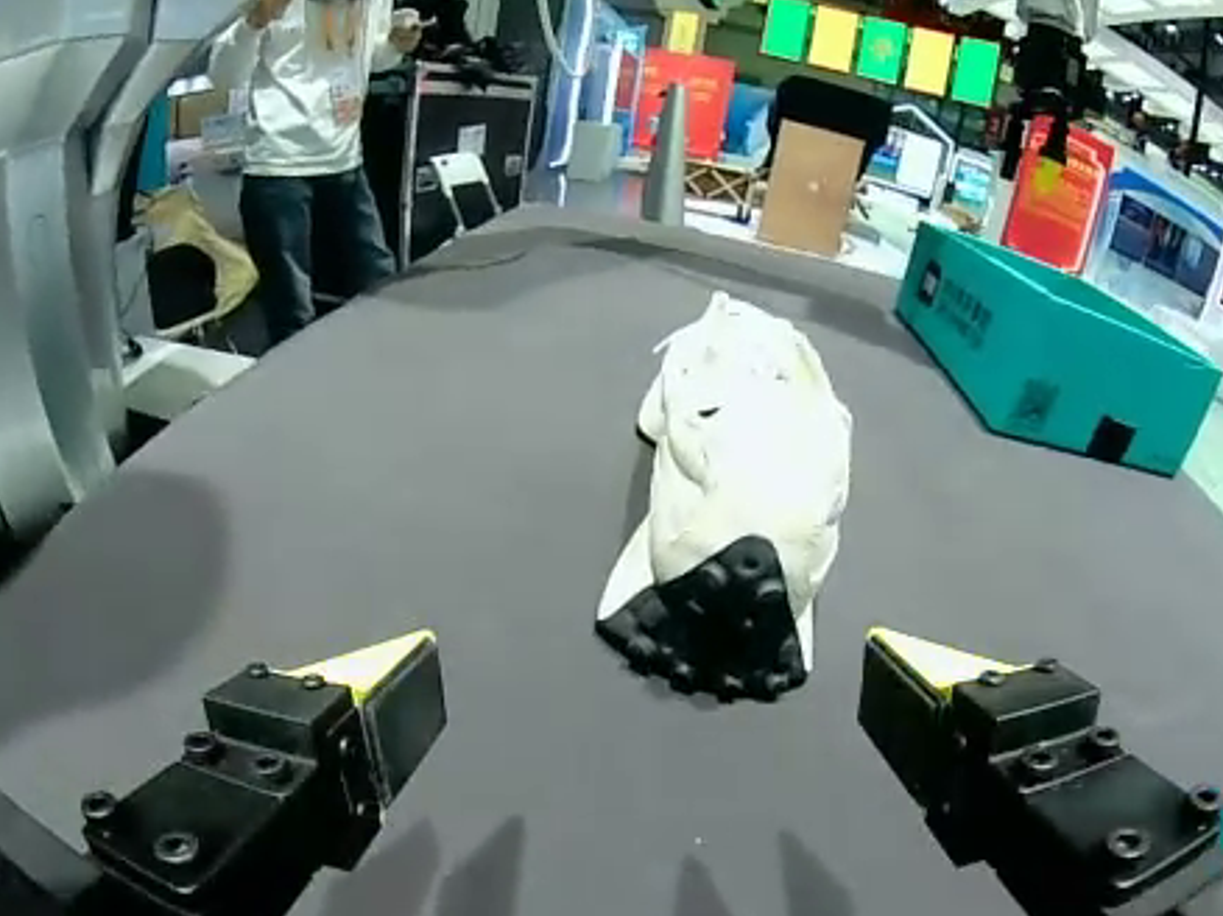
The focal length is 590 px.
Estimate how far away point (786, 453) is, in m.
0.201
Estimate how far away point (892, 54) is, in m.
5.443
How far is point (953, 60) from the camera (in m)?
5.362
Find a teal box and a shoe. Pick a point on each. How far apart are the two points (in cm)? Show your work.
Teal box: pixel (1059, 367), depth ≈ 44.3 cm
Shoe: pixel (724, 568), depth ≈ 18.6 cm
Difference across the image ≈ 36.1 cm
Depth difference = 44.3 − 18.6 = 25.7 cm
Distance = √(difference across the image² + depth difference²) = √(36.1² + 25.7²) = 44.3 cm
